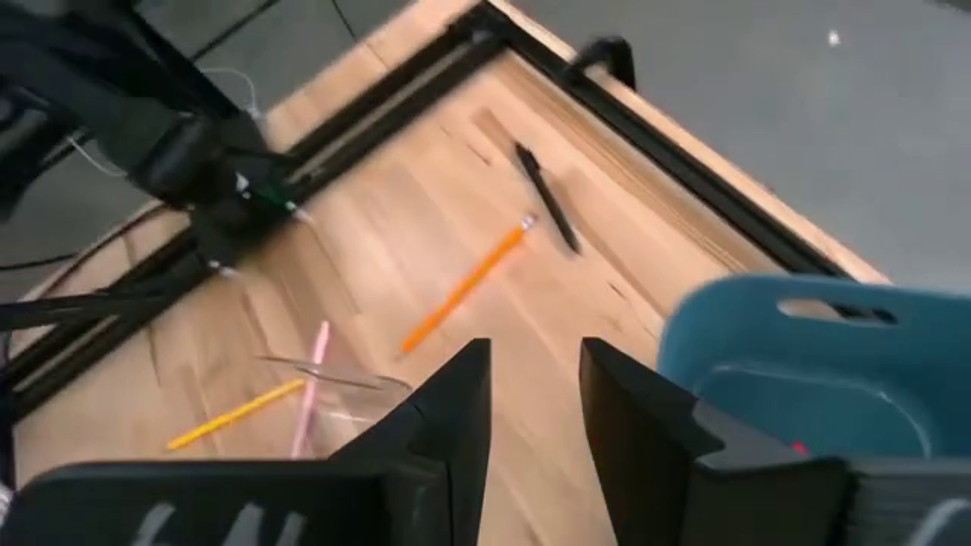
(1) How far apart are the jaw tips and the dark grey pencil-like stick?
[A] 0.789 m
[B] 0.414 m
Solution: [B]
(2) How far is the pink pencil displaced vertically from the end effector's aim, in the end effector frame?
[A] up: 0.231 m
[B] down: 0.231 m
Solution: [B]
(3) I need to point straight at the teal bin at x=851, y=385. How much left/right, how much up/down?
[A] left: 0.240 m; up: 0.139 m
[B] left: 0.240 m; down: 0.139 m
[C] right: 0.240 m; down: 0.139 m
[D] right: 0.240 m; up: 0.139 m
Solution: [C]
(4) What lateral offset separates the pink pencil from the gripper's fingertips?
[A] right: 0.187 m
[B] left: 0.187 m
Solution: [B]
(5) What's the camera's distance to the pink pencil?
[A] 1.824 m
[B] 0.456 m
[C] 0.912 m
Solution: [B]
